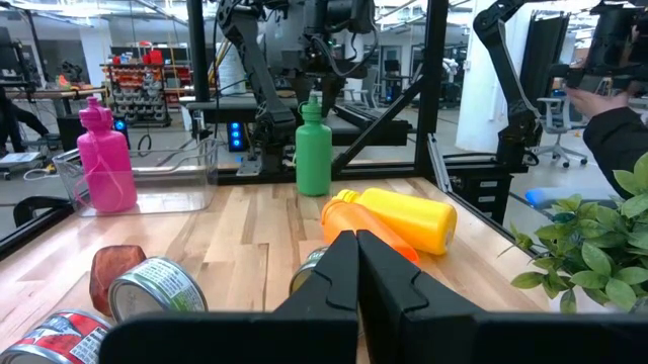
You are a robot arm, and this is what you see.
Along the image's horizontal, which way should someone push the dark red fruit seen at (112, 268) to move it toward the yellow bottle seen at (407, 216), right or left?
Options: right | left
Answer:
right
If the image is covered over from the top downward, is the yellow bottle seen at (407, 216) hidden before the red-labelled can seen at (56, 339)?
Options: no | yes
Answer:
yes
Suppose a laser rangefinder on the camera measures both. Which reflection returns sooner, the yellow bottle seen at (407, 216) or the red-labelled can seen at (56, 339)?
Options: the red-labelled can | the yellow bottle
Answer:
the red-labelled can
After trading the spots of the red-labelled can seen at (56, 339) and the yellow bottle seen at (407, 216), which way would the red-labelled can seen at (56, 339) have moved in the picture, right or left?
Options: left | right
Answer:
right
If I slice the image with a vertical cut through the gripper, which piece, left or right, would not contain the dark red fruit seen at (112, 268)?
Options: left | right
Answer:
right
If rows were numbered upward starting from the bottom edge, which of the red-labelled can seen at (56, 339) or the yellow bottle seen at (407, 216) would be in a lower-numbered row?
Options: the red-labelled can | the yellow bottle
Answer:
the red-labelled can
